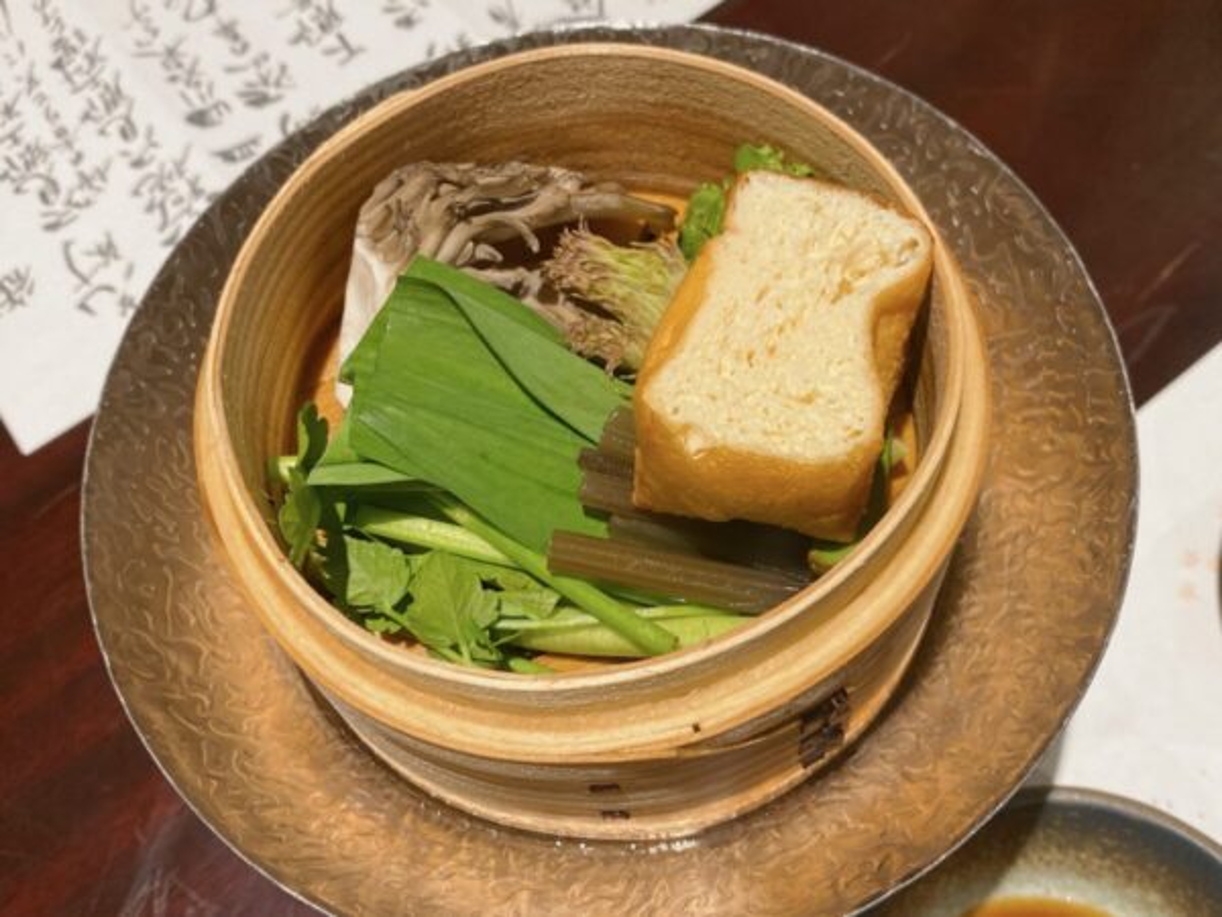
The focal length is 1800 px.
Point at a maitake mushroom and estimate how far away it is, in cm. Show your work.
Location: (475, 237)
Edge pixels: (357, 237), (667, 229)
Size in the image = sqrt((667 - 357)^2 + (237 - 229)^2) = 310 px
Real size ≈ 6.7 cm
Distance = focal length * real size / size in the image = 1800 * 6.7 / 310 = 38.9 cm
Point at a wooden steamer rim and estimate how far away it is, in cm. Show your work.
Location: (575, 693)
Edge pixels: (245, 583), (978, 473)
Size in the image = sqrt((978 - 245)^2 + (583 - 473)^2) = 741 px
Real size ≈ 13.9 cm
Distance = focal length * real size / size in the image = 1800 * 13.9 / 741 = 33.8 cm
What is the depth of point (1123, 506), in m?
0.392
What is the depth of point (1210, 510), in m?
0.429
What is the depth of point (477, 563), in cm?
36.8
